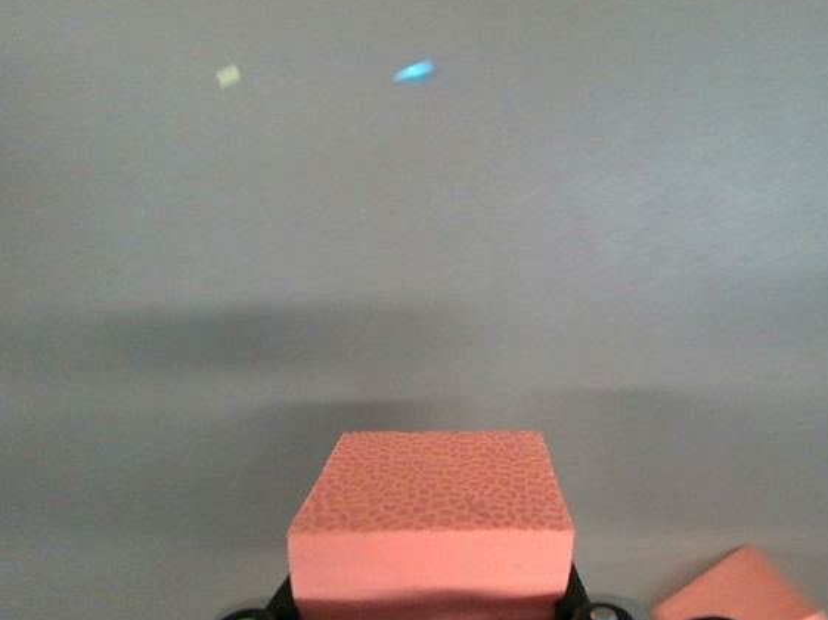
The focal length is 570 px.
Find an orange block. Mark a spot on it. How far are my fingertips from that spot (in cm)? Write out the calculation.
Where the fingertips would meet: at (437, 558), depth ≈ 16.4 cm
Orange block: at (431, 539), depth ≈ 11.8 cm
Ahead = object depth - fingertip depth = 11.8 - 16.4 = -4.6 cm
Right of the fingertips ≈ 0.2 cm
Down from the fingertips ≈ -2.1 cm
Distance = sqrt(ahead^2 + right^2 + down^2) = sqrt((-4.6)^2 + 0.2^2 + (-2.1)^2) = 5.1 cm
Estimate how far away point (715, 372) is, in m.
0.278
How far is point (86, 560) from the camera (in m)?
0.299
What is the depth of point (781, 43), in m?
0.256
